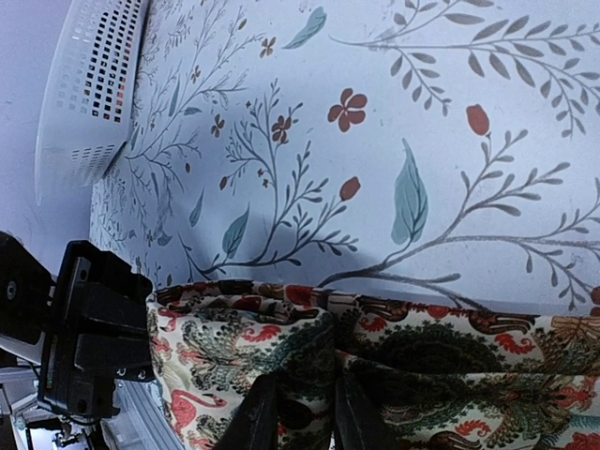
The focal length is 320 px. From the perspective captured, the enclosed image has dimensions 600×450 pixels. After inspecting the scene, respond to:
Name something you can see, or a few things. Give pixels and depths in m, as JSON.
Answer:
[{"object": "roll", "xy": [216, 356], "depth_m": 0.092}]

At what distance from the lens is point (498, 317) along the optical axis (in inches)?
2.79

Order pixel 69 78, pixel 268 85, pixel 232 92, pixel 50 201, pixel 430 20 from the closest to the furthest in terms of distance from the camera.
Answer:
pixel 430 20
pixel 268 85
pixel 232 92
pixel 69 78
pixel 50 201

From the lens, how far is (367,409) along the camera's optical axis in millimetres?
69

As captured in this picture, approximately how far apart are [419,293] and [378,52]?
0.272 feet

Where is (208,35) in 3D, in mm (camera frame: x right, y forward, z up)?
(-67, 195, 134)

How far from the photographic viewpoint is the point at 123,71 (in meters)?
0.299

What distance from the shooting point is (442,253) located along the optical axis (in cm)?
8.6

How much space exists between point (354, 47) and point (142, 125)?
25.4 centimetres

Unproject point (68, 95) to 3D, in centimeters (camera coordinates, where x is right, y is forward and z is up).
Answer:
(-22.9, 23.9, 12.5)

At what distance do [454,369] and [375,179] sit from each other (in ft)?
0.210

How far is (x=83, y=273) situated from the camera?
6.14 inches

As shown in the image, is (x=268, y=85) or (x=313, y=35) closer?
(x=313, y=35)

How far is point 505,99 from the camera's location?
0.072 m

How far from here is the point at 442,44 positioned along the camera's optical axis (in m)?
0.084

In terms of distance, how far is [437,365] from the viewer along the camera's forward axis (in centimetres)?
7.9

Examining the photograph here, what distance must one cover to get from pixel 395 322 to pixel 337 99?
3.19 inches

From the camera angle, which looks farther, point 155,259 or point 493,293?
point 155,259
